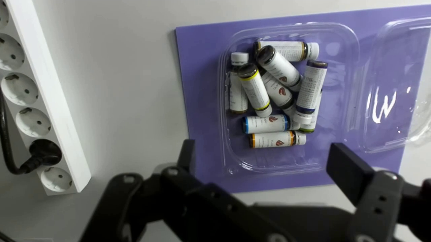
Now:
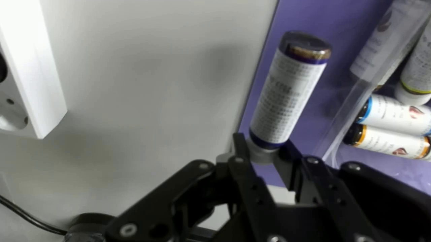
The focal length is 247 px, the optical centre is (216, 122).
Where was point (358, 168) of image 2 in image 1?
on the gripper
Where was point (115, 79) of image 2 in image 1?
[115, 149]
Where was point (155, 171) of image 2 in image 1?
hidden
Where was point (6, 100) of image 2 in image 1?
[58, 175]
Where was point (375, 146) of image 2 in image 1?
[264, 143]
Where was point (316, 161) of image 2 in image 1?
on the gripper
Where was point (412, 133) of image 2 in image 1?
[279, 130]
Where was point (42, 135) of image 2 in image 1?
[80, 190]
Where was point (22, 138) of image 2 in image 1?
[65, 205]
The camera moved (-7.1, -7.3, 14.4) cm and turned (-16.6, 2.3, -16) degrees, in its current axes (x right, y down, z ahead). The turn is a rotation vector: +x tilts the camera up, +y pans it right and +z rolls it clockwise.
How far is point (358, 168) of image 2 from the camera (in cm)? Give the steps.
In image 1: it moves with the camera, so can't triangulate
Depth by eye ≈ 11.8 cm
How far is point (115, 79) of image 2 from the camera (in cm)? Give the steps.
In image 1: (115, 149)
Lens distortion: small
Corrected for the turn = (115, 149) rotated by (16.6, -2.3, 16) degrees = (107, 46)
Disparity in y = 46 − 79 = -33 px
Pixels from centre = 46 − 122 = -76 px
Depth = (focal length × move down − pixels from centre × move ahead) ÷ disparity = (247 × (-7.3) − (-76) × 14.4) ÷ (-33) = (-1803.1 − (-1094.4)) ÷ (-33) = -708.7 ÷ (-33) = 21.5 cm
